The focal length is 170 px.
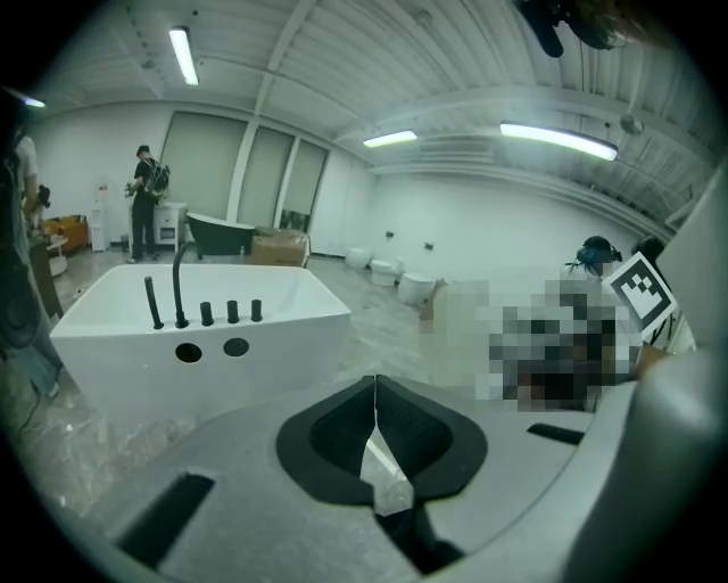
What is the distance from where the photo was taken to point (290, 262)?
256.6 cm

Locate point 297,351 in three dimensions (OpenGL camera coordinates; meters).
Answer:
(-0.371, -0.314, -0.827)

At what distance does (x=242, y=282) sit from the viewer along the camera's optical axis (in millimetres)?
1097

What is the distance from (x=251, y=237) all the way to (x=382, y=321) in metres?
2.79

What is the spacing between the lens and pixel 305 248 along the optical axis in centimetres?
261.2

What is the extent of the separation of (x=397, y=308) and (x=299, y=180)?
11.656ft

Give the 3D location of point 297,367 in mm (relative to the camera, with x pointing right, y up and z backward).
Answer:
(-401, -428, -876)

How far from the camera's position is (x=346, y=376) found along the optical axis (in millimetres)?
1212

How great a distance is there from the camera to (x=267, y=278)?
1221 millimetres

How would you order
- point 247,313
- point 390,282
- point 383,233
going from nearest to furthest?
point 247,313
point 390,282
point 383,233

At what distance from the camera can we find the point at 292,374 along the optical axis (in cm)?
87.6

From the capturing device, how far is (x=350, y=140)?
3.13 meters

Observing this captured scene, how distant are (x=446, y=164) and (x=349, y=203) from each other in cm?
255.1

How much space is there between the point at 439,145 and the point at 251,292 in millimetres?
3404

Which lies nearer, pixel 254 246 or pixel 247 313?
pixel 247 313

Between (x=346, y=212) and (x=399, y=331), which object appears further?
(x=346, y=212)

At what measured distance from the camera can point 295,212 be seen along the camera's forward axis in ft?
12.09
